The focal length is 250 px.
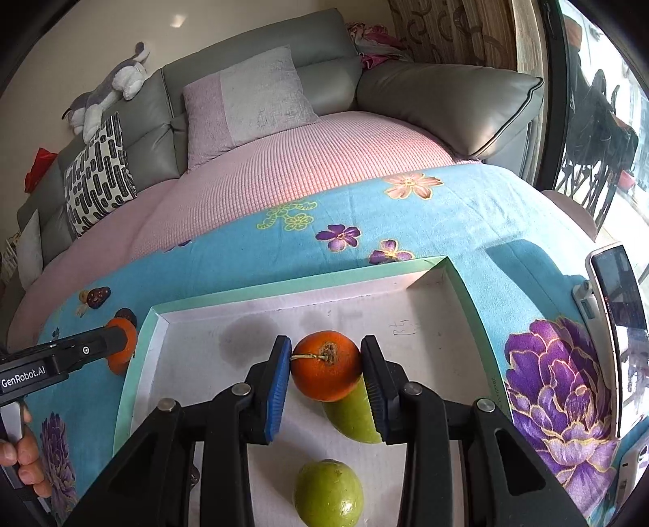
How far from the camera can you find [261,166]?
1.442 feet

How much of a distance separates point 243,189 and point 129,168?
0.722 metres

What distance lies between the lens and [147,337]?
0.203 meters

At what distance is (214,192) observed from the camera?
0.426 metres

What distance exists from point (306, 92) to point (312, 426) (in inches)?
35.24

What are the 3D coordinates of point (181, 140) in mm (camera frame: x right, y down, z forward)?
(-532, -517, 714)

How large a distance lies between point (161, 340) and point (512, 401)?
31.9 centimetres

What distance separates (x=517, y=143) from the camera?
342 mm

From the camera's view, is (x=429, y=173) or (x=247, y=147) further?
(x=247, y=147)

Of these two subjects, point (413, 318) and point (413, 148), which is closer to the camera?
point (413, 318)

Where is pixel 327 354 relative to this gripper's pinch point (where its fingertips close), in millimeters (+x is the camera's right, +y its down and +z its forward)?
(1, -2, -20)

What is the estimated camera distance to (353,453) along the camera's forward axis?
128 mm

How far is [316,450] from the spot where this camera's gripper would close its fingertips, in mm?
76

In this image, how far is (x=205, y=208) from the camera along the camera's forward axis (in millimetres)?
404

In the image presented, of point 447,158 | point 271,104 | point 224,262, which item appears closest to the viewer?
point 224,262

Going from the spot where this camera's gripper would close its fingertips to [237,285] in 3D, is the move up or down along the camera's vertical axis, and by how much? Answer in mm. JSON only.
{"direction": "up", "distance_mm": 29}

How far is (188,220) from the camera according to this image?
15.90 inches

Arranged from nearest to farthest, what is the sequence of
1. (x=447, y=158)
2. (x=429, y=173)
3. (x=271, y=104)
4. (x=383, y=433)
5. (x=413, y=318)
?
1. (x=383, y=433)
2. (x=413, y=318)
3. (x=429, y=173)
4. (x=447, y=158)
5. (x=271, y=104)

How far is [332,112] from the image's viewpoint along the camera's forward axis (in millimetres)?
717

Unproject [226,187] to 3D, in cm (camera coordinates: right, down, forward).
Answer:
(-18.3, -17.2, 42.4)

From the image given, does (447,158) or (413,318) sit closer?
(413,318)

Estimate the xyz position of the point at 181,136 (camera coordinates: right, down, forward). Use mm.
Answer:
(-528, -533, 704)

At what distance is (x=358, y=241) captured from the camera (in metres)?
0.253

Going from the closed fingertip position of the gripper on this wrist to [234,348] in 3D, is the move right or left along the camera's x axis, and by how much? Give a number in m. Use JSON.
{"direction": "left", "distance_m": 0.078}

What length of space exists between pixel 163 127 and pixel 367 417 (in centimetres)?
110.6

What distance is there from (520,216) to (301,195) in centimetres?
31.9

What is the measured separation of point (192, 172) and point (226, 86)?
29.7 centimetres
